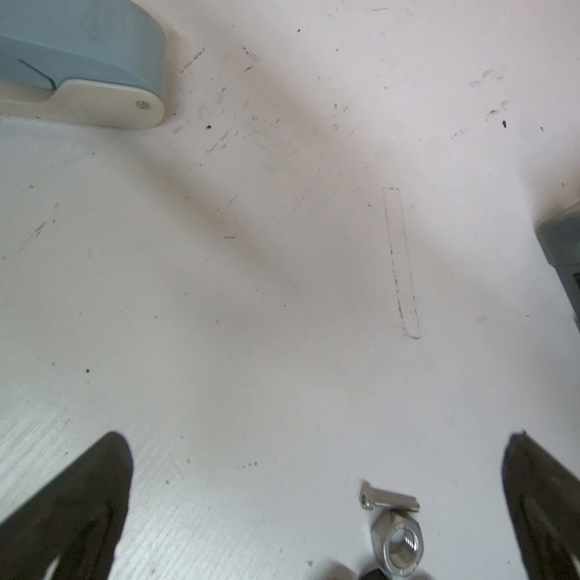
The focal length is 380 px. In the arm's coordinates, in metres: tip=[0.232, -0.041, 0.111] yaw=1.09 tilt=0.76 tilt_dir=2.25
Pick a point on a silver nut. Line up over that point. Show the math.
Silver nut: pixel (396, 529)
Where the gripper would land: (241, 397)
Offset right in the picture ~ 0.078 m
Offset up in the picture ~ -0.062 m
Picture right, in the arm's axes = (cos(yaw), sin(yaw)) = (cos(1.09), sin(1.09)) = (0.462, 0.887)
Picture up, in the arm's axes = (-sin(yaw), cos(yaw)) = (-0.887, 0.462)
Move = offset right * picture right + offset up * picture up = 0.078 * (0.462, 0.887) + (-0.062) * (-0.887, 0.462) = (0.091, 0.041) m
Target = tip + move = (0.232, -0.041) + (0.091, 0.041) = (0.323, 0.000) m
Distance to move = sqrt(0.091**2 + 0.041**2) = 0.100 m
Lined up before the move (within 0.02 m)? 0.100 >= 0.02, so no
